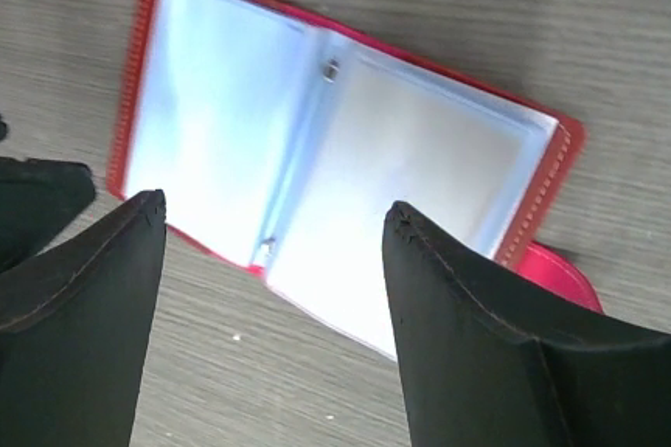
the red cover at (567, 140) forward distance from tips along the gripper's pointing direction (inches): 1.2
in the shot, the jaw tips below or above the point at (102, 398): above
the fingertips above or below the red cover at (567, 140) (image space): below
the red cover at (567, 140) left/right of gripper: right
